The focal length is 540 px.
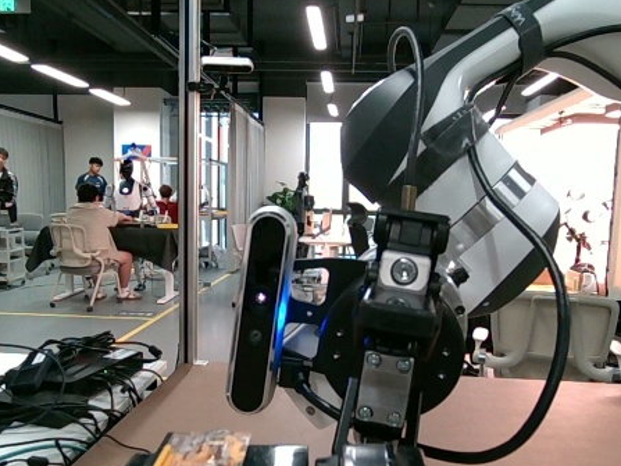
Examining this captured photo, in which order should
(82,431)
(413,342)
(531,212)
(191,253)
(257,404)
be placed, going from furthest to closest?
1. (191,253)
2. (82,431)
3. (531,212)
4. (257,404)
5. (413,342)

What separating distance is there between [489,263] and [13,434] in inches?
38.27

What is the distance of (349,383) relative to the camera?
30.6cm

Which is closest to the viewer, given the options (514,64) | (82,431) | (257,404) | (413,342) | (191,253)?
(413,342)

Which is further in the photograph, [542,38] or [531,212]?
[542,38]

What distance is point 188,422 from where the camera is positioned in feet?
3.51

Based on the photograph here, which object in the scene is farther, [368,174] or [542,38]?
[542,38]

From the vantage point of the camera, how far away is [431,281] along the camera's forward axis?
11.95 inches

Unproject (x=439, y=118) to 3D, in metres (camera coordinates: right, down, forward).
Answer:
(0.094, -0.083, 0.398)

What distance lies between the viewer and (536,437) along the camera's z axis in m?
0.98

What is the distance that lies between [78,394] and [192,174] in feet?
1.96

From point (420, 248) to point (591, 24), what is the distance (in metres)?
0.26

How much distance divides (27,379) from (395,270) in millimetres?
1103

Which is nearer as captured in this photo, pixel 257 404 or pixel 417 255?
pixel 417 255

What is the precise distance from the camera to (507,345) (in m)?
2.08

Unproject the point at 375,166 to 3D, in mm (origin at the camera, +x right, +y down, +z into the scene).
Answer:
(48, -48, 397)

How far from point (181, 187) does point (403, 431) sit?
1.19 metres

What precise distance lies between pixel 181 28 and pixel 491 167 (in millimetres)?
1156

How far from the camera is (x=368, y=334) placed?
0.31 m

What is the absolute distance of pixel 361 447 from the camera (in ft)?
0.47

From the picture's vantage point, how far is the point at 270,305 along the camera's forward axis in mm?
339

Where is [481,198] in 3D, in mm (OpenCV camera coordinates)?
(122, -24, 385)

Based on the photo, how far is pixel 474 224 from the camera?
0.39m
